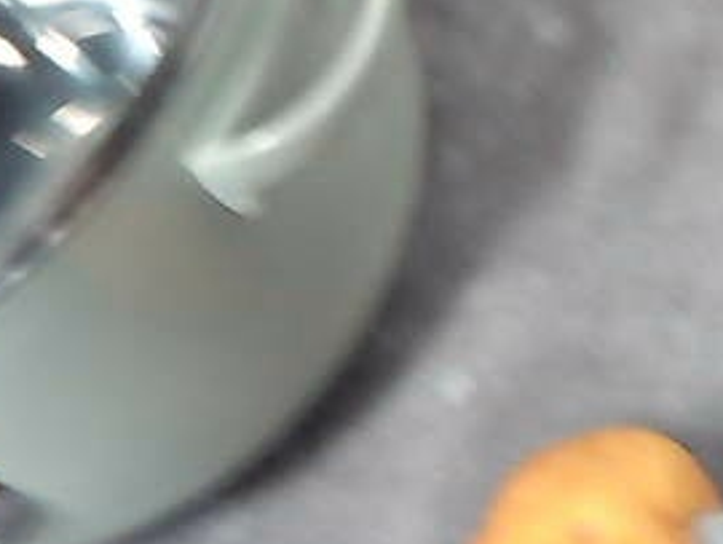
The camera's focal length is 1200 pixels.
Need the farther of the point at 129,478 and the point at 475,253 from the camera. The point at 475,253.
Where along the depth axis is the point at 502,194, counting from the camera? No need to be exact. 38cm.
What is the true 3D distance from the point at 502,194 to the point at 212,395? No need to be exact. 12cm.
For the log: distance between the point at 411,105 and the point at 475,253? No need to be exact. 5cm.
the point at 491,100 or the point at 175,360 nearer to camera The point at 175,360.
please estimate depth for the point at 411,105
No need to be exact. 36cm.
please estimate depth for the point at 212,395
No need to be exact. 31cm.
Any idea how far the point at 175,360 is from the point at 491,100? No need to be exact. 15cm.
